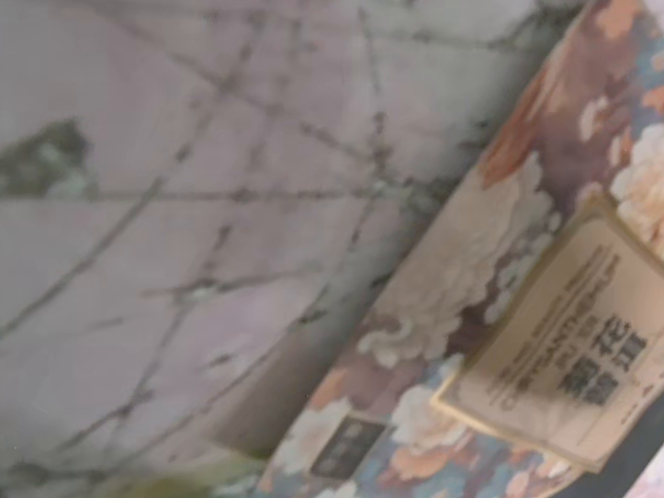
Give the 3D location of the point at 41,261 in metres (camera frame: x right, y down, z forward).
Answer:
(-0.026, 0.001, 0.071)

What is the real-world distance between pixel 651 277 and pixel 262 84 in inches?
2.76

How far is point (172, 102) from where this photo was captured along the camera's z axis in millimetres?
67

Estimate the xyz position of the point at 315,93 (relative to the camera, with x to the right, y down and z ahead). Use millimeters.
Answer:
(-1, -16, 70)

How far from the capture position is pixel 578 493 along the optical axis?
120 mm

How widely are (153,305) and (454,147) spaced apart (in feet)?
0.126

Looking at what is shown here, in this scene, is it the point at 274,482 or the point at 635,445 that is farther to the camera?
the point at 635,445

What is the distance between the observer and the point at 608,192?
0.282 feet

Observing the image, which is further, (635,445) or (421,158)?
(635,445)

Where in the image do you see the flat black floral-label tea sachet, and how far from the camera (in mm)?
(553,311), 93 mm

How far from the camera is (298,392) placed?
0.087 metres

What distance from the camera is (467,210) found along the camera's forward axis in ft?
0.259

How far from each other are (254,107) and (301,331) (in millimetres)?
28

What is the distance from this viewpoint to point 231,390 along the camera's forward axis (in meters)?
0.084

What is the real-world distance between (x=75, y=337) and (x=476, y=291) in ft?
0.156

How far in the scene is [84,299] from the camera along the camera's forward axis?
0.241 ft

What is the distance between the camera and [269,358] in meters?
0.084
